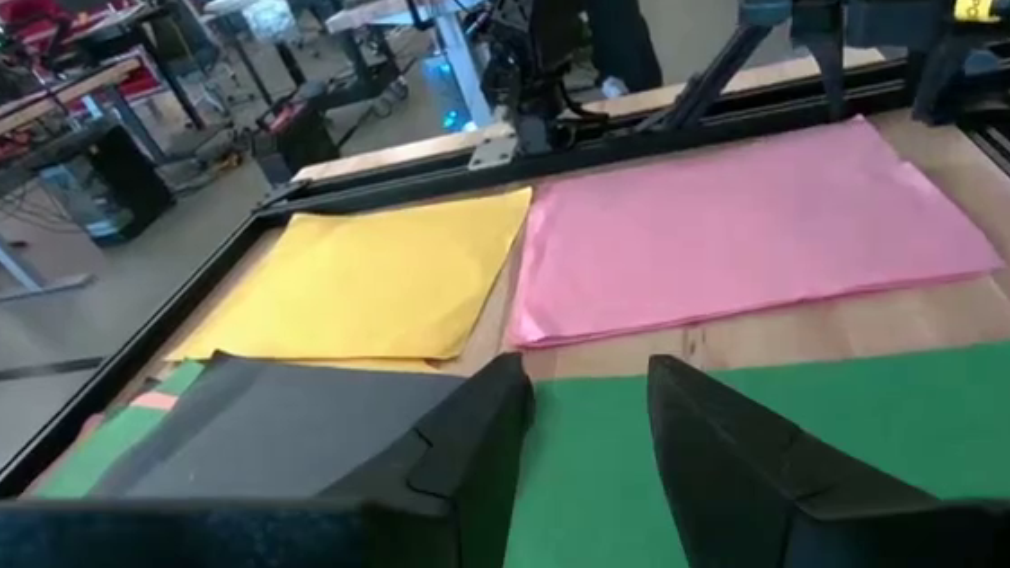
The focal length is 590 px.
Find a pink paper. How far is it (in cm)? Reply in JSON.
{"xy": [748, 223], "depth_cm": 45.6}
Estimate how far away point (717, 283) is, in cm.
41.2
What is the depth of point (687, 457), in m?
0.086
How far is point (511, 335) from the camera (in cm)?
43.1
